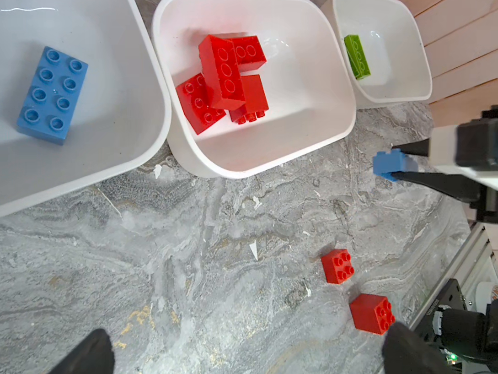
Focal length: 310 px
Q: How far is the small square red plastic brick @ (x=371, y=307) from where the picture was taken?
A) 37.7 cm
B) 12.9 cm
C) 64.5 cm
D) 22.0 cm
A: A
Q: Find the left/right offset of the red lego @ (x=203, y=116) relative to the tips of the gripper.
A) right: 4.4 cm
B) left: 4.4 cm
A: B
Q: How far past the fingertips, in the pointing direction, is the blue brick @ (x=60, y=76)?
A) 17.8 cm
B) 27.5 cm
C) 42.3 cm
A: A
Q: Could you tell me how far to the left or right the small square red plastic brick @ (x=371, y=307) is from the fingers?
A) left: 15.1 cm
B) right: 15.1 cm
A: B
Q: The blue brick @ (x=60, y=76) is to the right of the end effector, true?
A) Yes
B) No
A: B
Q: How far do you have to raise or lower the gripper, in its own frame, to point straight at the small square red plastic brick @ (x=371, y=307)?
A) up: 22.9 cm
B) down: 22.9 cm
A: B
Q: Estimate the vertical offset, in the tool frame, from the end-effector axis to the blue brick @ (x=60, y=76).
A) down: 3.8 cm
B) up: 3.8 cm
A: B
